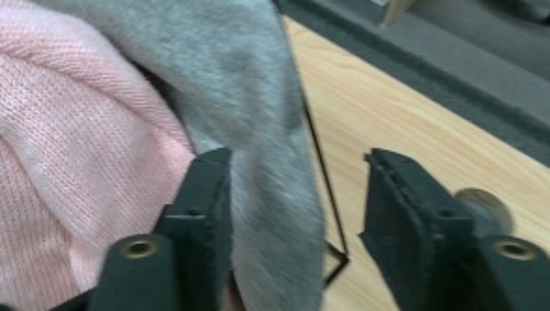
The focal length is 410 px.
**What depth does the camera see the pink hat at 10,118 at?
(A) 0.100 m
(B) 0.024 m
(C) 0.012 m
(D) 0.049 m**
A

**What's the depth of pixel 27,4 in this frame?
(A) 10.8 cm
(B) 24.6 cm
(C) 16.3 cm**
A

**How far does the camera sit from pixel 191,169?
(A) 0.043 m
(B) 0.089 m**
B

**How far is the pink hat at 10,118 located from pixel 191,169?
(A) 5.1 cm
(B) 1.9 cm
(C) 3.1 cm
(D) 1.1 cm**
A

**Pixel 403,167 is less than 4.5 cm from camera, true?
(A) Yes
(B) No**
B

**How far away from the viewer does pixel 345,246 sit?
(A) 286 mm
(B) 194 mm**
A

